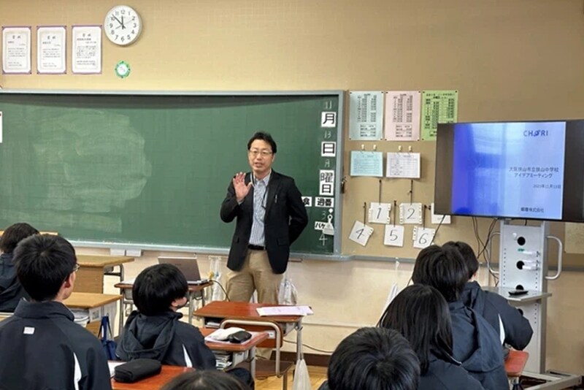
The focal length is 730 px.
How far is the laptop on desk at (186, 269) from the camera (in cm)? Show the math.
Edges: (158, 258), (207, 280)
Physical size ~ 37.5 cm
Size in pixels = sqrt((207 - 158)**2 + (280 - 258)**2) = 54 px
Depth = focal length * physical size / size in pixels = 730 * 37.5 / 54 = 506.9 cm
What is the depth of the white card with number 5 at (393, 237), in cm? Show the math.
Edges: (393, 224), (393, 246)
Physical size ~ 17.0 cm
Size in pixels = 246 - 224 = 22 px
Depth = focal length * physical size / size in pixels = 730 * 17.0 / 22 = 564.1 cm
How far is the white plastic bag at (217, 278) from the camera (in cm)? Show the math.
Edges: (217, 256), (217, 300)
Physical size ~ 35.9 cm
Size in pixels = 300 - 256 = 44 px
Depth = focal length * physical size / size in pixels = 730 * 35.9 / 44 = 595.6 cm
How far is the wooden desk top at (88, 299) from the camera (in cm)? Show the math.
Edges: (65, 300), (115, 302)
Physical size ~ 28.8 cm
Size in pixels = sqrt((115 - 65)**2 + (302 - 300)**2) = 50 px
Depth = focal length * physical size / size in pixels = 730 * 28.8 / 50 = 420.5 cm
